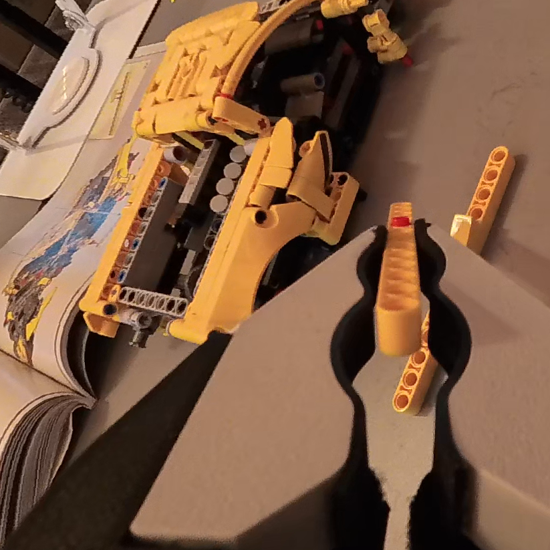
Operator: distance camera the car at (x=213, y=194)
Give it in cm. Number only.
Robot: 26.0
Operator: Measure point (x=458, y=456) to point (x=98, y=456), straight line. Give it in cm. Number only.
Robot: 4.9
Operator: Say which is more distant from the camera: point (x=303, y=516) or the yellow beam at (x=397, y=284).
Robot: yellow beam at (x=397, y=284)
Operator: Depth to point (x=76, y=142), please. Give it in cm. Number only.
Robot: 51.3
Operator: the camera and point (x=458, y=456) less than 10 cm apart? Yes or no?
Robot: Yes.
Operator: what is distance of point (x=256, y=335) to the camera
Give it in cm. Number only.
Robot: 9.8
